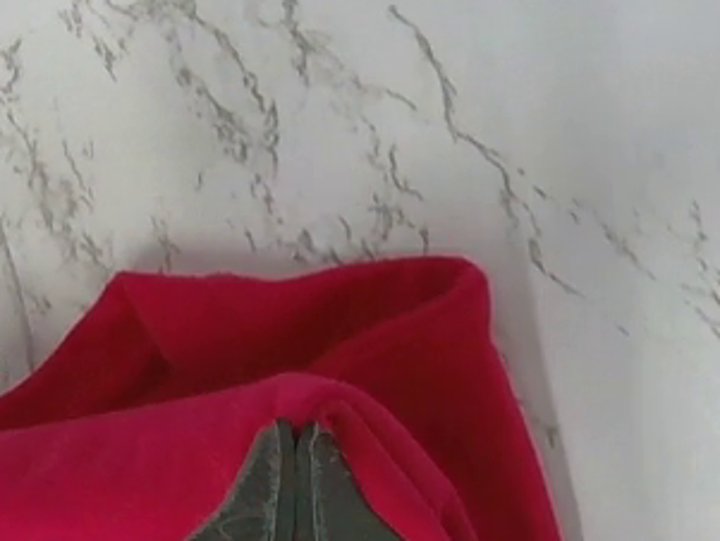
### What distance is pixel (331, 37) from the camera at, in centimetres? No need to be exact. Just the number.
20

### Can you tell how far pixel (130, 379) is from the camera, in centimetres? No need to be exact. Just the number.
22

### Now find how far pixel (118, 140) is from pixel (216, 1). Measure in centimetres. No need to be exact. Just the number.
4

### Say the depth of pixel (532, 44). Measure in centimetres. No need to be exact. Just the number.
19

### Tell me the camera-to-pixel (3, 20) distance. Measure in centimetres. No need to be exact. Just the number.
22

